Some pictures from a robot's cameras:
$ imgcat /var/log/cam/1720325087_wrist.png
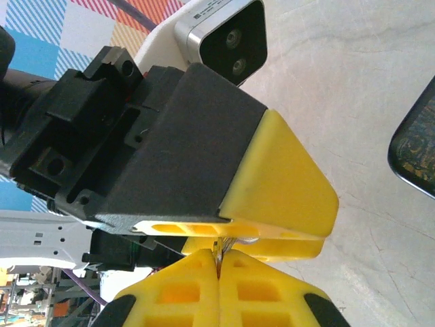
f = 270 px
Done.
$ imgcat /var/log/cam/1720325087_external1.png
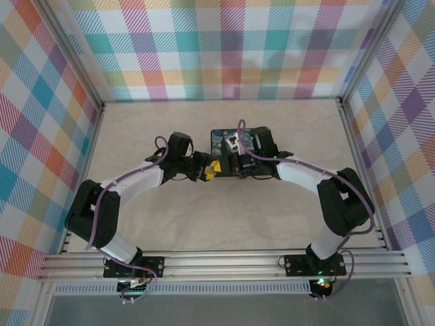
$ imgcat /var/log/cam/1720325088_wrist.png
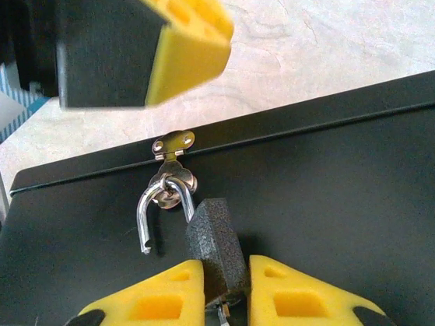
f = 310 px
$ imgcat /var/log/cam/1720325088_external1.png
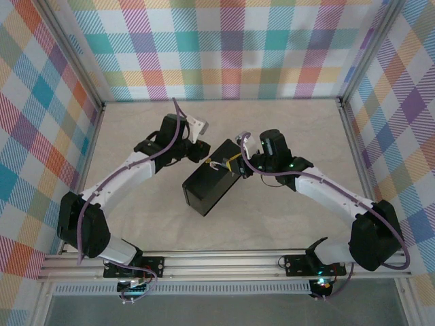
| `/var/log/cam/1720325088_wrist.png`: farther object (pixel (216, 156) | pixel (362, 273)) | pixel (216, 156) |
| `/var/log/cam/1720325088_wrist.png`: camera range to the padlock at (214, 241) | 8 cm |
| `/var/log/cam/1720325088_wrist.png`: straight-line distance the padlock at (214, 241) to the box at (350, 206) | 5 cm |
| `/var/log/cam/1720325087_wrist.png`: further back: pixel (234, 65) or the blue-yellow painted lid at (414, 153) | pixel (234, 65) |
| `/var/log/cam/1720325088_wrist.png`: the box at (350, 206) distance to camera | 10 cm |
